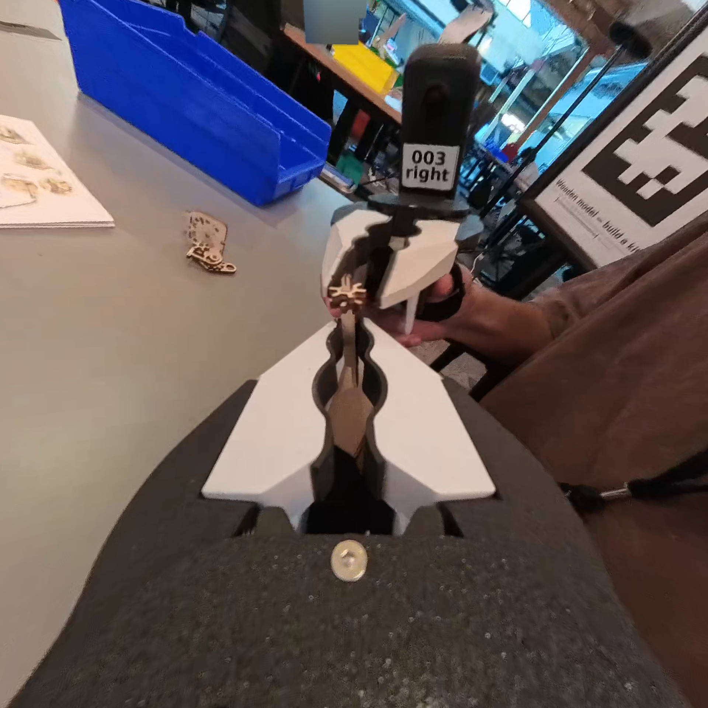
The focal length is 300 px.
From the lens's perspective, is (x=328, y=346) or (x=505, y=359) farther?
(x=505, y=359)

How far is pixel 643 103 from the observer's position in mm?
412

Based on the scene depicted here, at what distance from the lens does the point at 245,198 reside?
16.76 inches

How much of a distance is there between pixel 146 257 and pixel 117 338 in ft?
0.330

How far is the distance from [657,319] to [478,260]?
3118 millimetres

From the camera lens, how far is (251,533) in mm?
60

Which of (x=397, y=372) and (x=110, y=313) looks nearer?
(x=397, y=372)

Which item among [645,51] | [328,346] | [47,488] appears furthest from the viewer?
[645,51]

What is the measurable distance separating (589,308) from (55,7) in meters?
0.952

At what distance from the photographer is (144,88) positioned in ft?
1.196

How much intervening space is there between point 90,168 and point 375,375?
40.8 centimetres

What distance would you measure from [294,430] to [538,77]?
736.6cm

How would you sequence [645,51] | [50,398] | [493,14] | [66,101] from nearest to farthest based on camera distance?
[50,398] → [66,101] → [493,14] → [645,51]

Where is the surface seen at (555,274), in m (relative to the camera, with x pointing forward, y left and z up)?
(2.591, -1.754, 0.693)

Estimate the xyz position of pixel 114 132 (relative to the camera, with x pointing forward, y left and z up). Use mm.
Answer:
(371, 299, 276)

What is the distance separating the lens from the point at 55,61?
40.5cm

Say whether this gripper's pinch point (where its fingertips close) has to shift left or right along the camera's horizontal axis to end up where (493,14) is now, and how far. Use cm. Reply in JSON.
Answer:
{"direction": "right", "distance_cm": 81.5}

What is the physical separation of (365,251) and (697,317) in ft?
0.783

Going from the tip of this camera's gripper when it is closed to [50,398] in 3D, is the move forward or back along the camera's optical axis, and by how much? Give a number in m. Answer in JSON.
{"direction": "forward", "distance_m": 0.025}

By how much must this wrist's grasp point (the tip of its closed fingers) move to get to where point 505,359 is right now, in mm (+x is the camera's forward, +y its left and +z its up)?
(199, -179, -21)

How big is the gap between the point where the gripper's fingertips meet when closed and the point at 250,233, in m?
0.304

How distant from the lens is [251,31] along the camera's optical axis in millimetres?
1511

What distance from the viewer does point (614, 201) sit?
1.410ft

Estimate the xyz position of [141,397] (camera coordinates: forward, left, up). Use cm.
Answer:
(20.3, 14.5, -3.0)

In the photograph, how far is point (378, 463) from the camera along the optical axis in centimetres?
7.1

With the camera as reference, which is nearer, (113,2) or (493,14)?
(113,2)

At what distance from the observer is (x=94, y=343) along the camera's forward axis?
8.22 inches
